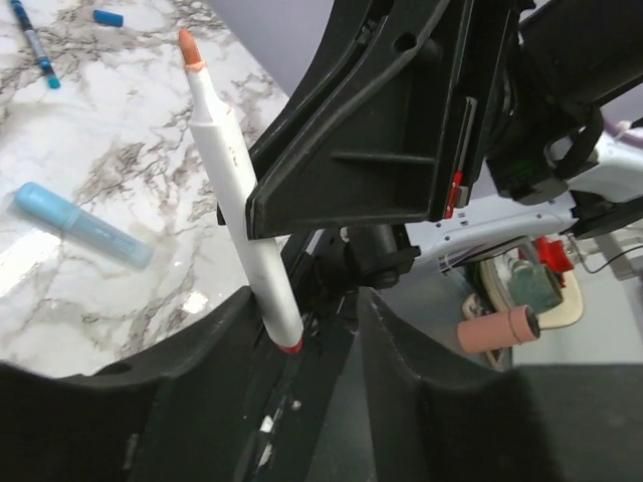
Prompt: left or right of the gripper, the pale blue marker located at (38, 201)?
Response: Left.

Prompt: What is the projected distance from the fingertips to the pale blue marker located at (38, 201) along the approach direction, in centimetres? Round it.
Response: 15 cm.

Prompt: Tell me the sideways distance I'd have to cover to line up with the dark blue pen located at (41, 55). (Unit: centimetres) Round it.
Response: 27 cm left.

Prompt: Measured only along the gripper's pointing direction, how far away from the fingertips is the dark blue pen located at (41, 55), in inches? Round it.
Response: 12 in.

